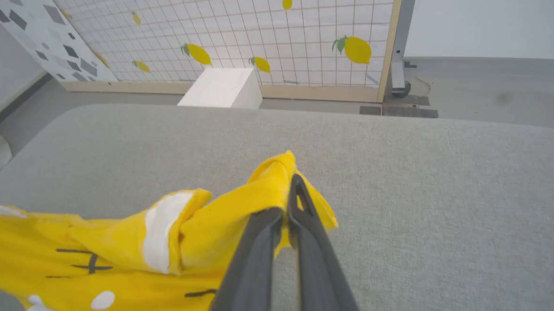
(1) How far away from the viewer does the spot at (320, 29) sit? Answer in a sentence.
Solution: The camera is 0.710 m from the spot at (320, 29).
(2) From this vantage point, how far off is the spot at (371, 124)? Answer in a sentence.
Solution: The camera is 0.330 m from the spot at (371, 124).
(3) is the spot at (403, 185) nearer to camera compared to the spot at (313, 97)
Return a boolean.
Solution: true
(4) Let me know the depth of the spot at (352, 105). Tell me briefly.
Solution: Around 0.872 m.
